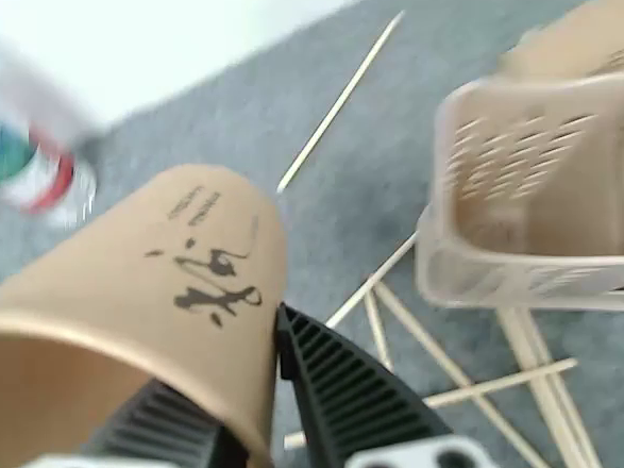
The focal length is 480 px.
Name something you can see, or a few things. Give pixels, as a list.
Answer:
- brown paper cup (140, 293)

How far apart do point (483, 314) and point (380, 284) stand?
0.075m

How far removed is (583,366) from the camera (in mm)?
310

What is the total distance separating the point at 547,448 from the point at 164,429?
0.954 feet

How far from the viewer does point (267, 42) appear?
47.1 cm

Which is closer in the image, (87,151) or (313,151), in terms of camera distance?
(313,151)

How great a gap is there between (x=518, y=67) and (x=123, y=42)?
0.326 meters

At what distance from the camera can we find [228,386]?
90 mm

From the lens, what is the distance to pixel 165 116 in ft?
1.571

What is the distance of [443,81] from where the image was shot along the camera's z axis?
16.44 inches

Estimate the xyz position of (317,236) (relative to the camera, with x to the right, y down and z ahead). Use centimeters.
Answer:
(0.4, 0.2, 38.9)

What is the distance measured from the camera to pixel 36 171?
0.395 meters

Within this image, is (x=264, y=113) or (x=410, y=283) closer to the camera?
(x=410, y=283)

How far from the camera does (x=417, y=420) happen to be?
87 millimetres

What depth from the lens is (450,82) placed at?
1.364 ft

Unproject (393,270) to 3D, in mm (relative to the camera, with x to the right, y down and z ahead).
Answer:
(62, 28, 363)

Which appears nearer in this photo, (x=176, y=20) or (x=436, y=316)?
(x=436, y=316)

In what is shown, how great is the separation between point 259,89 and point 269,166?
0.286 feet
